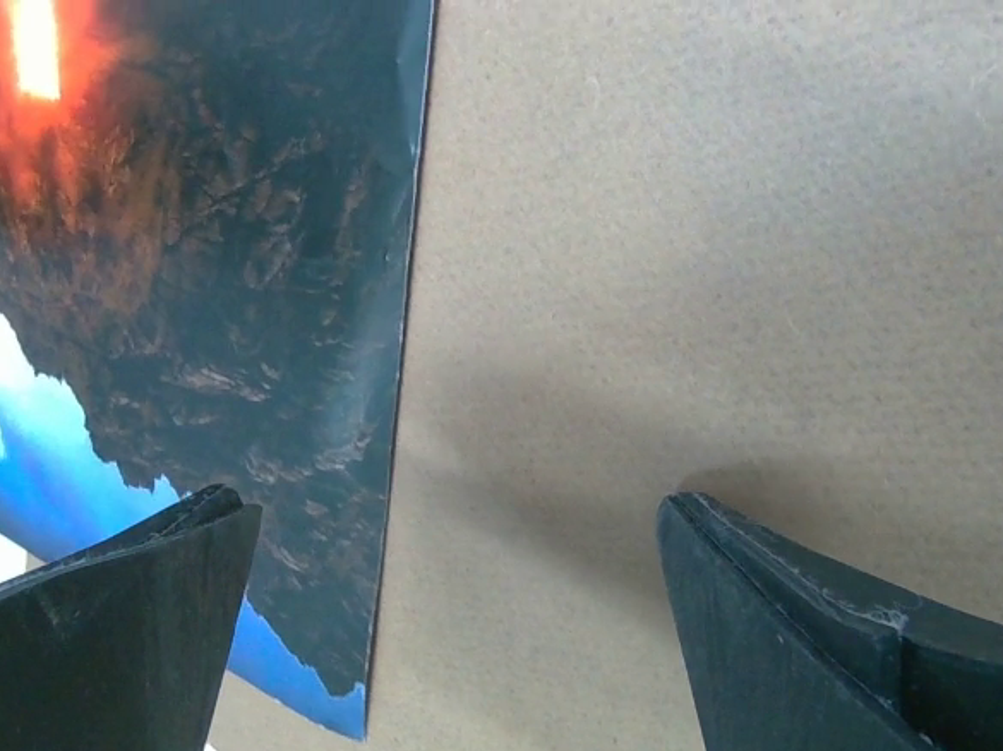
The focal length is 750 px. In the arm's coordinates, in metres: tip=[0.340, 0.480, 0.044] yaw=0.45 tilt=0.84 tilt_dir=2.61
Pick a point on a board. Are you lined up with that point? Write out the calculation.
Board: at (810, 258)
Where the gripper would land if lowered straight down: (514, 470)
Offset right in the picture ≈ 0.059 m
Offset up in the picture ≈ 0.048 m
Picture right, in the arm's axes = (cos(yaw), sin(yaw)) = (cos(0.45), sin(0.45)) = (0.900, 0.435)
Picture up, in the arm's axes = (-sin(yaw), cos(yaw)) = (-0.435, 0.900)
Move = offset right × picture right + offset up × picture up = 0.059 × (0.900, 0.435) + 0.048 × (-0.435, 0.900) = (0.032, 0.069) m
Goal = tip + move = (0.340, 0.480) + (0.032, 0.069) = (0.372, 0.549) m
Length of the move = √(0.032² + 0.069²) = 0.076 m
Lined up (within 0.02 m)? 0.076 ≥ 0.02, so no
